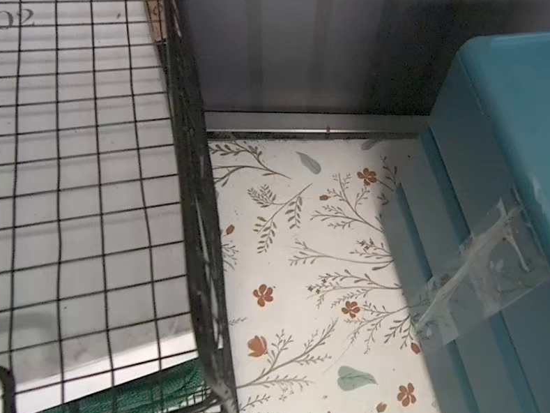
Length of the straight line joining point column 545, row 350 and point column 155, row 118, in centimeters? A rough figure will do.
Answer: It comes to 21 centimeters.
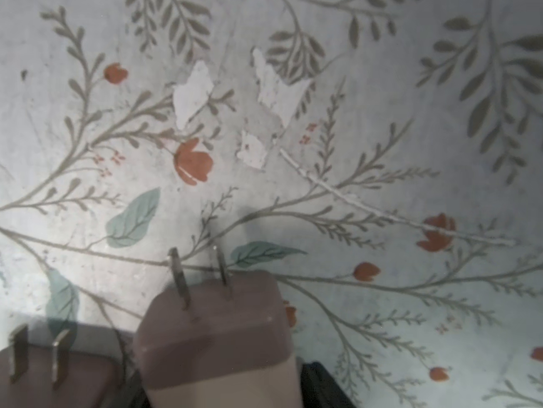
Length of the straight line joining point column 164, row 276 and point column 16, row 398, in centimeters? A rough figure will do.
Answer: It comes to 5 centimeters.
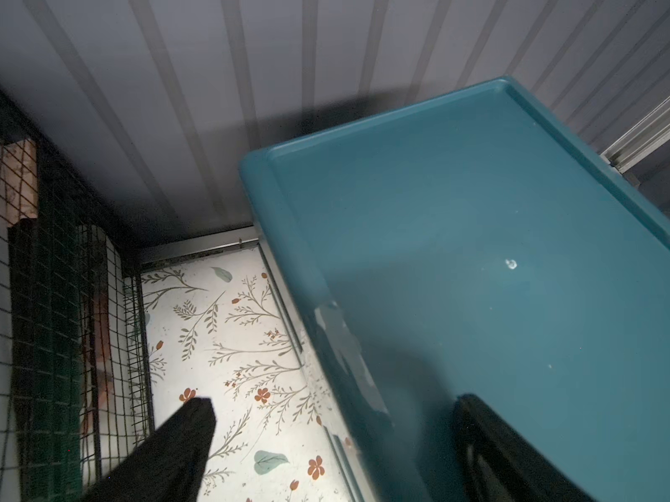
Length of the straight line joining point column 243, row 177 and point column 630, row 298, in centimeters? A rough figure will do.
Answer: It comes to 18 centimeters.
